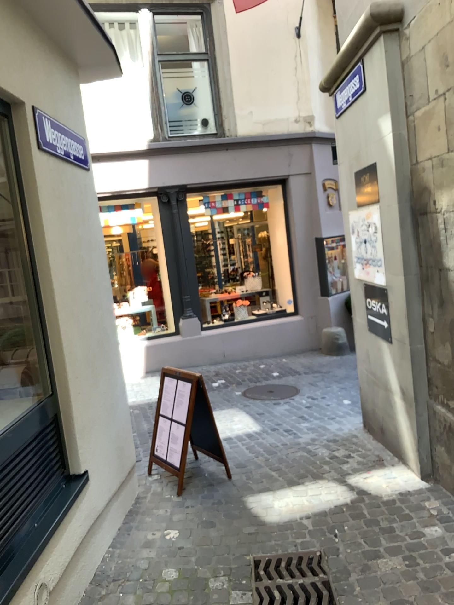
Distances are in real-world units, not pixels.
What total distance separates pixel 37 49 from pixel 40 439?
2.01m

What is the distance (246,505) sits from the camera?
10.9ft

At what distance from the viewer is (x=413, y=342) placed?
3.34 m

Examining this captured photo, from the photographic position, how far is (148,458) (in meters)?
3.94

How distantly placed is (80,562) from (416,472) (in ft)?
7.35

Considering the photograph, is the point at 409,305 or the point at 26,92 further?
the point at 409,305

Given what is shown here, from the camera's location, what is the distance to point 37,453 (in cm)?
233

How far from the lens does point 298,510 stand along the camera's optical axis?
10.4ft

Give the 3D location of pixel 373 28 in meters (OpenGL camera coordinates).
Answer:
(0.93, 1.73, -3.23)

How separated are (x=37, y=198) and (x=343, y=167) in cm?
270

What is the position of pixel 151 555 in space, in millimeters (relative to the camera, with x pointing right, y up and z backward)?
(-421, -1400, -2789)

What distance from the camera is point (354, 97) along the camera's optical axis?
3.79 metres

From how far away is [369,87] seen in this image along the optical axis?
3.44 meters

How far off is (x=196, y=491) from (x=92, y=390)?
1.17 metres

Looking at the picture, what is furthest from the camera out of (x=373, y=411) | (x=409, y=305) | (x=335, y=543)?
(x=373, y=411)

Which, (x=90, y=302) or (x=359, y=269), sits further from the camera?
(x=359, y=269)

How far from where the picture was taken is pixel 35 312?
2586mm

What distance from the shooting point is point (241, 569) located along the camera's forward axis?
261cm

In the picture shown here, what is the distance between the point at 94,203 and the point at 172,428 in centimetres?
176

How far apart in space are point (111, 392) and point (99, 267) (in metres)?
0.83

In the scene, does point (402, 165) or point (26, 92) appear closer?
point (26, 92)

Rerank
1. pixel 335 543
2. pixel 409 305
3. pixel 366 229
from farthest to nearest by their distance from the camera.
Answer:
pixel 366 229
pixel 409 305
pixel 335 543

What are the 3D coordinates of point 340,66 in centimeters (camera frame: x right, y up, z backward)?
(83, 172, -372)
